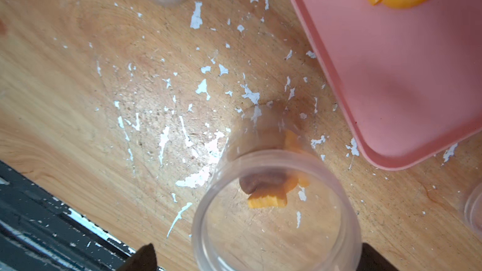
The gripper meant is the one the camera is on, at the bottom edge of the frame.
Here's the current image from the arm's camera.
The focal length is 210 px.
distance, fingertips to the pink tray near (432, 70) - 20 centimeters
